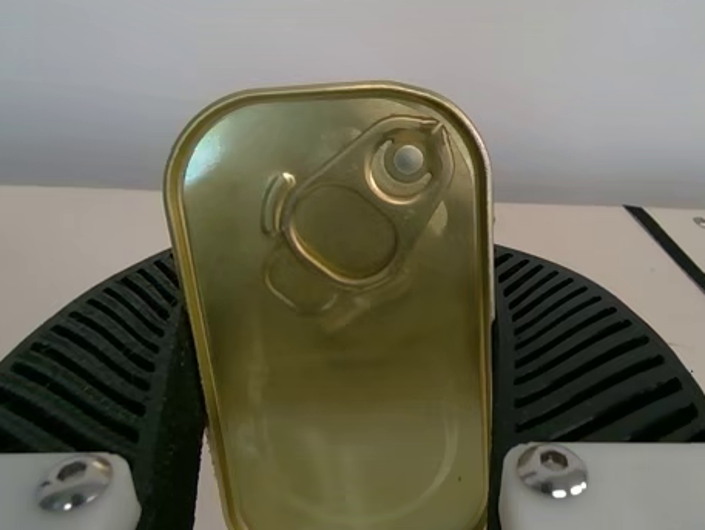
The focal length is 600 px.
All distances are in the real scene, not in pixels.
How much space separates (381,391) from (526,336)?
0.088 feet

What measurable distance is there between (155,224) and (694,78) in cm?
42.7

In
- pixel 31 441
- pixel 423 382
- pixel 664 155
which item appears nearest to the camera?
pixel 31 441

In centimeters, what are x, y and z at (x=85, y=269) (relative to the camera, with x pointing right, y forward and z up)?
(-12.3, 28.7, -0.2)

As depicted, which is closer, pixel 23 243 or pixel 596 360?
pixel 596 360

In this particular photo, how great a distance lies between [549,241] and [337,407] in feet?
1.14

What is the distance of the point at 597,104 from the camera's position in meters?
0.46

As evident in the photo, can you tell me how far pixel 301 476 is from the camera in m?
0.11

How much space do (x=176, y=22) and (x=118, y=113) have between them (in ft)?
0.21

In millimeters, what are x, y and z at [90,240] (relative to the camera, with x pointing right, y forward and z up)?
(-127, 300, 12)

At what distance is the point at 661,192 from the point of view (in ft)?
1.85

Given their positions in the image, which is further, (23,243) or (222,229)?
(23,243)

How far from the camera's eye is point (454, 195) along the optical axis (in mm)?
96

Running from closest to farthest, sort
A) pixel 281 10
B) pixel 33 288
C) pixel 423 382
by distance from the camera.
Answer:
pixel 423 382, pixel 33 288, pixel 281 10

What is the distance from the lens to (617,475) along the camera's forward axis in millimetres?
64

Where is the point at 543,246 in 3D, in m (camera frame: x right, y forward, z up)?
(0.134, 0.414, 0.013)

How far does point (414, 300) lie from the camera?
0.10 meters

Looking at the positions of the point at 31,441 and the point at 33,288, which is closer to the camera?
the point at 31,441

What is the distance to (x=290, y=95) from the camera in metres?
0.09

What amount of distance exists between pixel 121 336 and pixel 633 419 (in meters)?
0.08

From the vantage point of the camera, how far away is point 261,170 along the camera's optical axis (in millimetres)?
96

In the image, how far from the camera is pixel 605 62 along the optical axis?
16.83 inches

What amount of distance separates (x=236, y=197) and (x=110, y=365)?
3.2 centimetres
